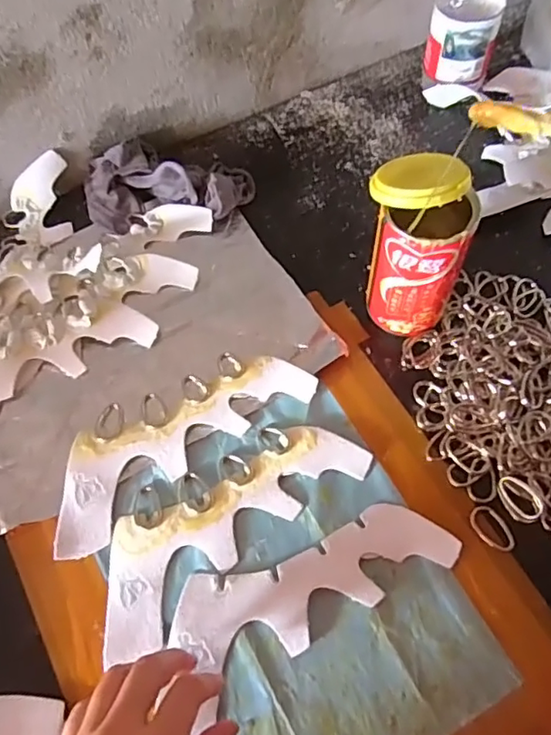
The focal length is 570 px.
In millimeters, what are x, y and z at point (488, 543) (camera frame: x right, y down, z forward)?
(146, 121, 393)

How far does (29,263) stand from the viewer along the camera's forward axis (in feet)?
1.671

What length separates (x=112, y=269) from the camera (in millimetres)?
506

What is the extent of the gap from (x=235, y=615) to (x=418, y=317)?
0.253 metres

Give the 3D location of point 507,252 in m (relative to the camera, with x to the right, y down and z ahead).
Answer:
(0.203, -0.101, 0.502)

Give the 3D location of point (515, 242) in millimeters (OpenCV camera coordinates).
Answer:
(213, -111, 509)

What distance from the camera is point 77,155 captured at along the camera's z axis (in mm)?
541

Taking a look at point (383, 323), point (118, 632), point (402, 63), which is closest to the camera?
point (118, 632)

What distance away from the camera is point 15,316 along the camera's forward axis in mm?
480

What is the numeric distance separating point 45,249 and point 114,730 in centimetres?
39.7

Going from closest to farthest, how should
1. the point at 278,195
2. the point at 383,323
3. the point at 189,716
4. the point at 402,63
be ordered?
the point at 189,716, the point at 383,323, the point at 278,195, the point at 402,63

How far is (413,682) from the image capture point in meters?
0.356

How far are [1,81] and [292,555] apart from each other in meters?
0.431

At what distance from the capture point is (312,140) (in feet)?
1.904

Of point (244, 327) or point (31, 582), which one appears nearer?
point (31, 582)

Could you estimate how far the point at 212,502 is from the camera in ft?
1.349

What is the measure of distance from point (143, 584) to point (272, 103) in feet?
1.593

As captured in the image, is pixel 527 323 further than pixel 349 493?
Yes

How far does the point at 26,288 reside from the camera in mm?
500

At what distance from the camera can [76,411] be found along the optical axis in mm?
455

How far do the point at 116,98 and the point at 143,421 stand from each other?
0.975 feet

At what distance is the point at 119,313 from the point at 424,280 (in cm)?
25.0

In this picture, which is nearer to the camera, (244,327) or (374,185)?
(374,185)
